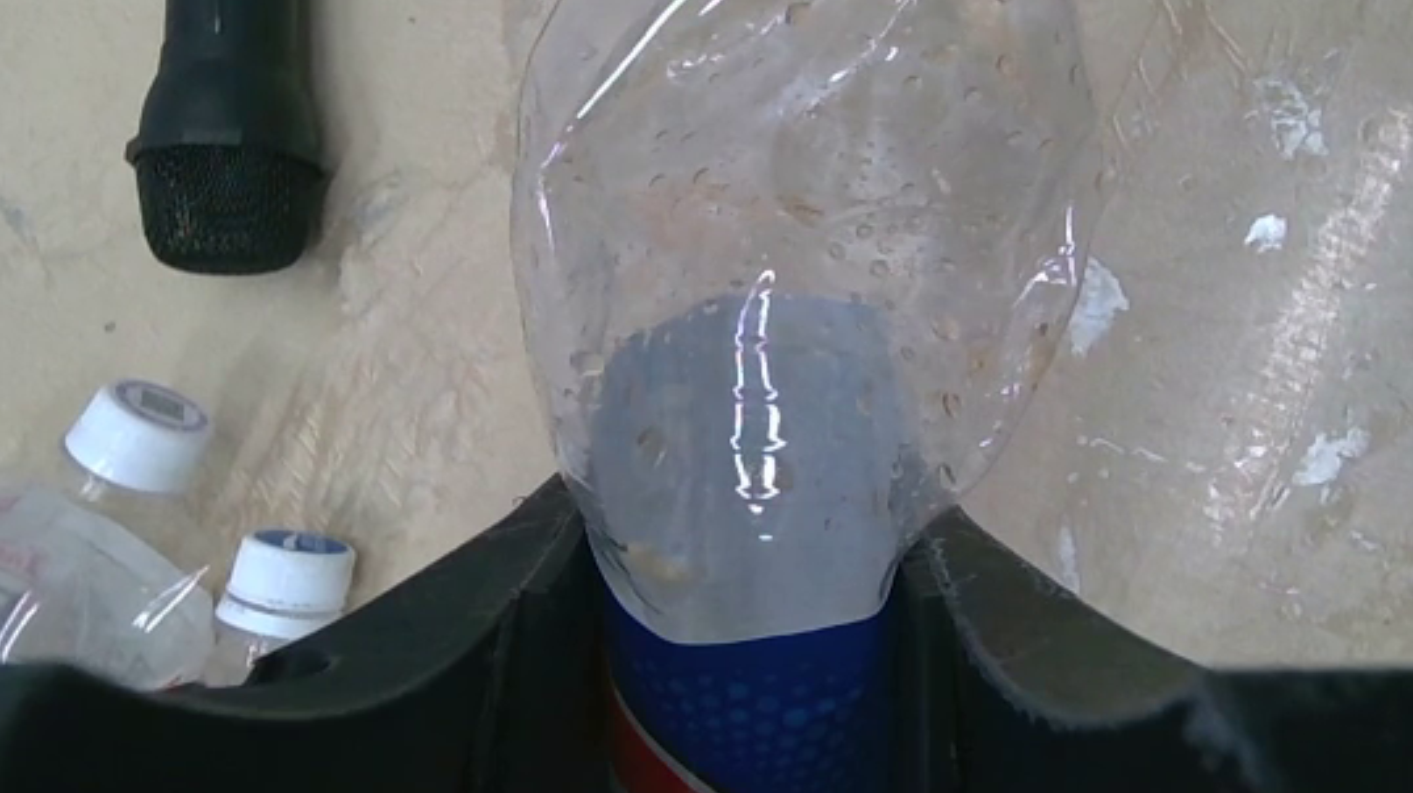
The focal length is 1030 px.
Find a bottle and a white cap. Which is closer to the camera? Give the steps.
Bottle: at (807, 179), depth ≈ 8.6 cm
White cap: at (137, 437), depth ≈ 26.0 cm
Comparison: 8.6 < 26.0
Closer to the camera: bottle
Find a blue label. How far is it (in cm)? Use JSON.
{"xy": [749, 744], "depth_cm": 9.8}
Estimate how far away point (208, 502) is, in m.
0.310
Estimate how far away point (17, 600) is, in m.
0.253
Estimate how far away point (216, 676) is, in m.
0.278
